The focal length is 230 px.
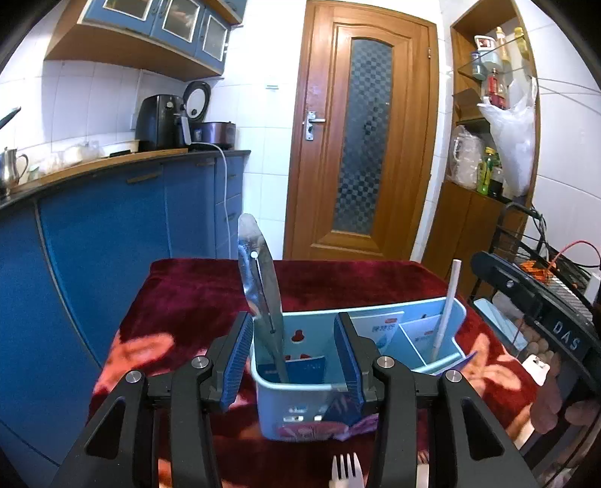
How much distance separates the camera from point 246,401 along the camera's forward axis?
18.6cm

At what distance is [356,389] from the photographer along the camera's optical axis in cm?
6.7

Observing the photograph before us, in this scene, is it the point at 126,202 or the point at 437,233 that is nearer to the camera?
the point at 126,202

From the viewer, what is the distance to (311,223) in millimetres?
1446

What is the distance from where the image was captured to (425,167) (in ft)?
4.03

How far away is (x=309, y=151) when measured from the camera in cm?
128.5

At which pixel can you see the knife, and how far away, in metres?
(263, 285), 0.142 metres

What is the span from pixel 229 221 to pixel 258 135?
554 mm

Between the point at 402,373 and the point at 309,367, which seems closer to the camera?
the point at 402,373

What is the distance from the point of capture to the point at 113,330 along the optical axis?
0.48 metres

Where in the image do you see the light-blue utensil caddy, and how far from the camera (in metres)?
[292, 387], 0.106 metres

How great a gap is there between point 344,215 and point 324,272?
1.04 m

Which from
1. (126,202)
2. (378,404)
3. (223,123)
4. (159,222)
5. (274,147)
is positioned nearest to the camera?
(378,404)

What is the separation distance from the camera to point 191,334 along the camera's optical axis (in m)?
0.25

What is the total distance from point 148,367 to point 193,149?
1091 mm

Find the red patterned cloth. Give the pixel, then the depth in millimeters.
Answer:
(194, 293), 323 millimeters

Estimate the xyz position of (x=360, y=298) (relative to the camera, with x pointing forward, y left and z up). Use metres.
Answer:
(0.363, -0.097, -0.087)

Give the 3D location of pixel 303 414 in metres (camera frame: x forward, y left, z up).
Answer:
(0.118, -0.002, -0.106)

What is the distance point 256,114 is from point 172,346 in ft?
4.53

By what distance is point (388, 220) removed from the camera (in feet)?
4.55
